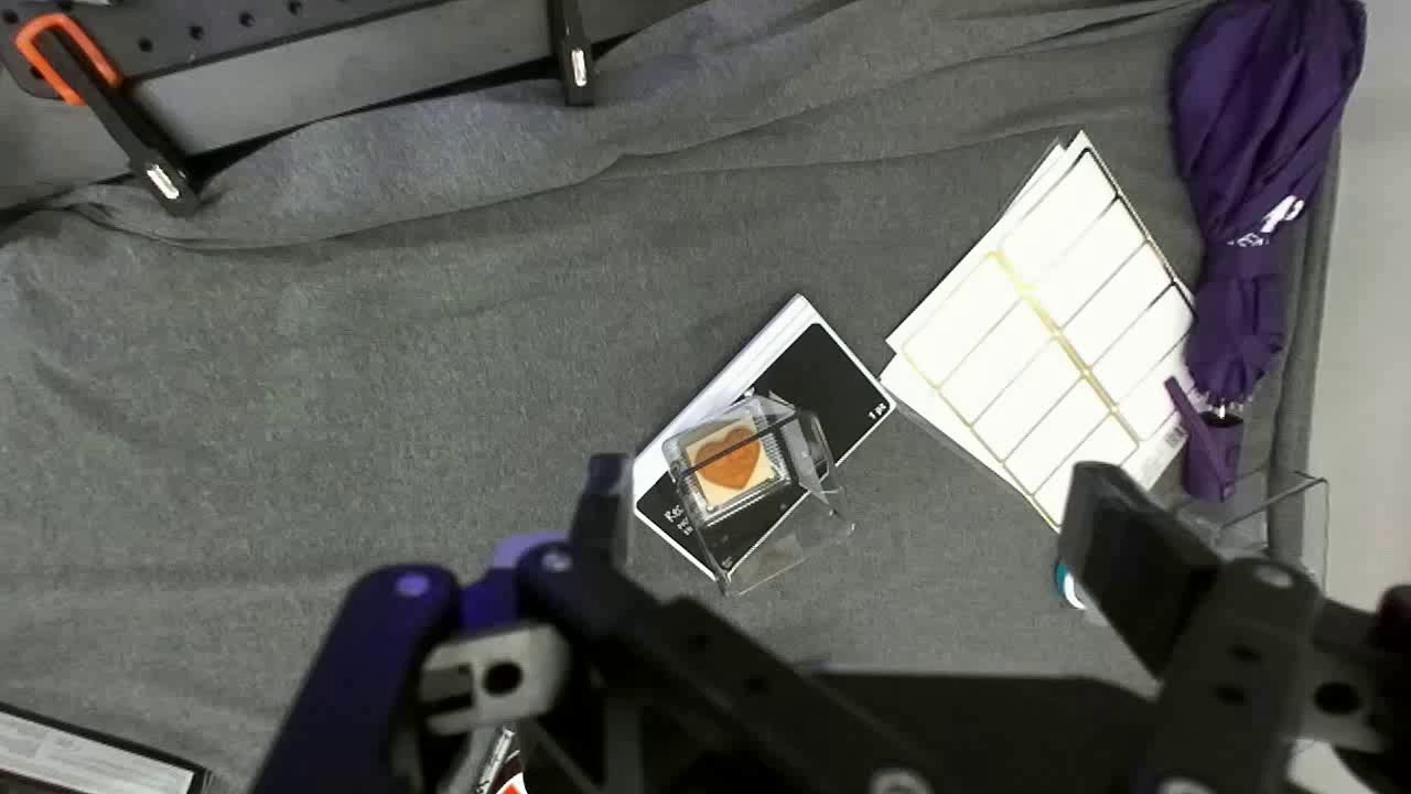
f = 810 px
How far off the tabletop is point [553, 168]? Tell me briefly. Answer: Its height is 2.5 cm.
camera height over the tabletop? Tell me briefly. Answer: The camera is at 53.1 cm.
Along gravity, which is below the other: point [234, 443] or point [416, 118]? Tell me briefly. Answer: It's point [234, 443].
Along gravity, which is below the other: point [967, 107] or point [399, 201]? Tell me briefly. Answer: It's point [967, 107].
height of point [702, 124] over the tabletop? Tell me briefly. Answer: Its height is 1.8 cm.
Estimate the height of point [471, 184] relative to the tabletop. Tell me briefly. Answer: It's 2.8 cm up.
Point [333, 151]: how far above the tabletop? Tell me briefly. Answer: It's 2.4 cm up.
